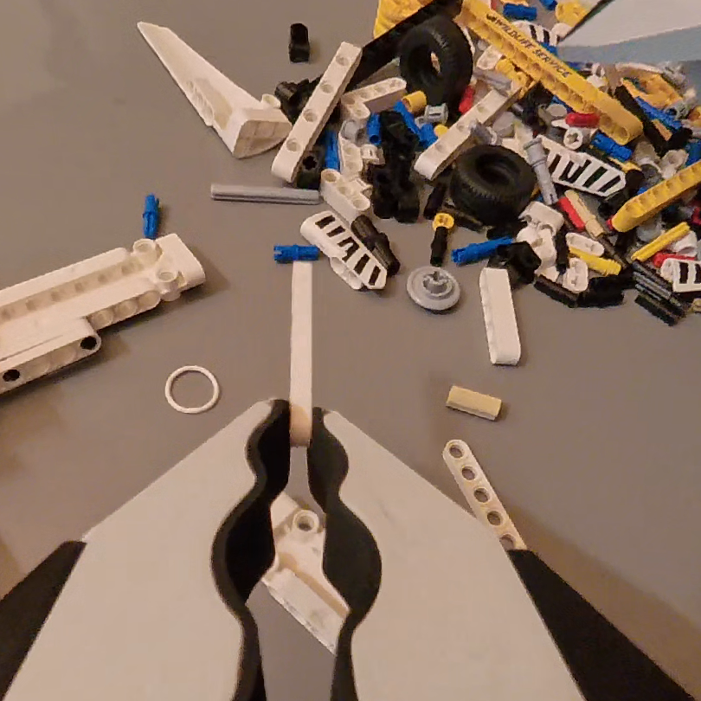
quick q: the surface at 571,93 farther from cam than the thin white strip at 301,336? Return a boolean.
true
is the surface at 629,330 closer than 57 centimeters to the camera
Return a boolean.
true
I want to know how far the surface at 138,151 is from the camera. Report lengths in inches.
Roughly 10.9 inches.
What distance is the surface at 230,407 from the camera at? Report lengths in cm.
Maybe 21.5 centimeters.
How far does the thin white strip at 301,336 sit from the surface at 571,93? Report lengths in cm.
Roughly 20.8 centimeters.
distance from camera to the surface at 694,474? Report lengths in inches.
It's 9.0 inches away.
